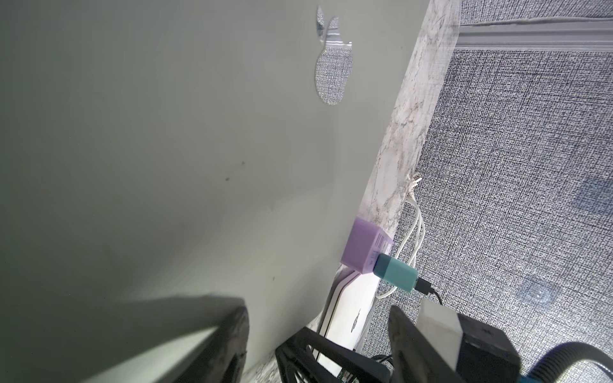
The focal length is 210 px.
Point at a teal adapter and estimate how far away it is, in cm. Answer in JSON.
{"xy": [396, 273], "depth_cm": 24.7}
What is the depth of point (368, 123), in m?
0.145
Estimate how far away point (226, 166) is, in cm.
6.5
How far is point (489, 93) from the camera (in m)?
0.506
